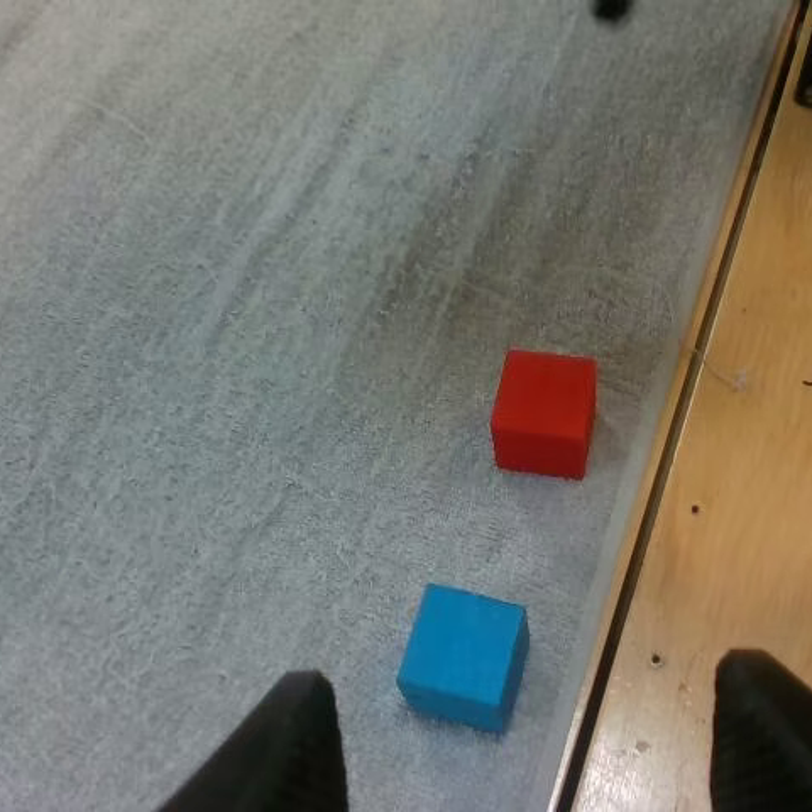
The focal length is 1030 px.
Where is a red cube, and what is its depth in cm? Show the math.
Location: (545, 411)
Opposite edges: (536, 474), (550, 353)
Apparent span = √((550 − 536)² + (474 − 353)²) = 122 px
Actual span ≈ 5.4 cm
Distance from the camera = focal length × actual span ÷ apparent span = 1030 × 5.4 ÷ 122 = 45.6 cm
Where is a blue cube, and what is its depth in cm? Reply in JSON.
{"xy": [464, 653], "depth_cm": 38.1}
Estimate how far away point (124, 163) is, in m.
0.572
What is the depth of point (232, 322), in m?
0.514
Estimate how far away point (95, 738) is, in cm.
41.8
